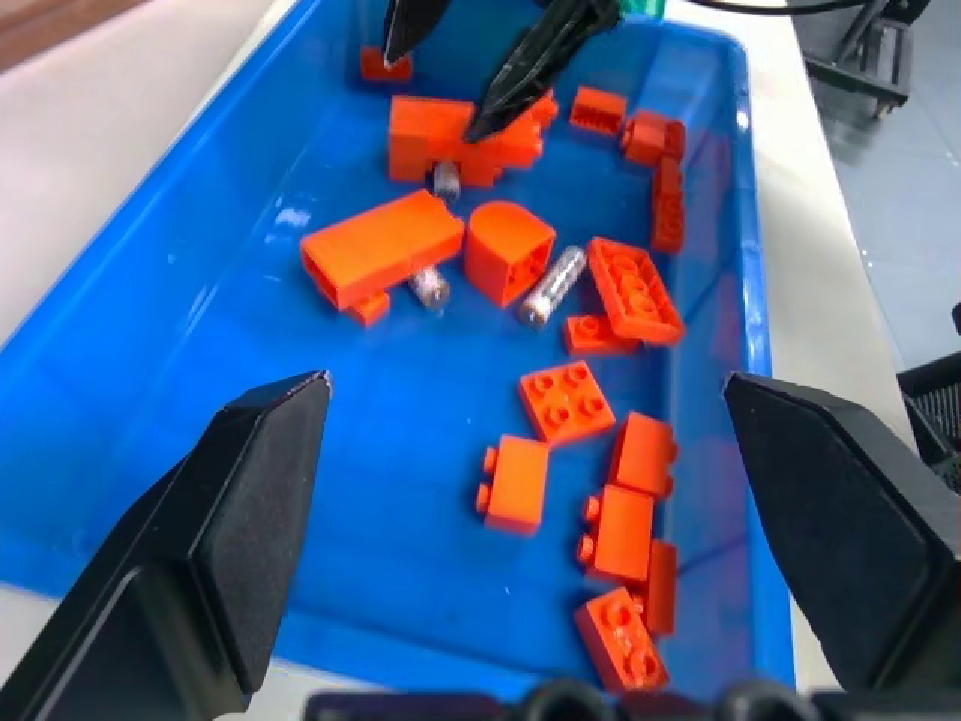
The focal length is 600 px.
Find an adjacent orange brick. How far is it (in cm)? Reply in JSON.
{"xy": [512, 499], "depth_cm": 20.1}
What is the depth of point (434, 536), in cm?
20.3
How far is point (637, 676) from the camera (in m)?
0.171
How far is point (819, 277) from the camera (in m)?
0.313
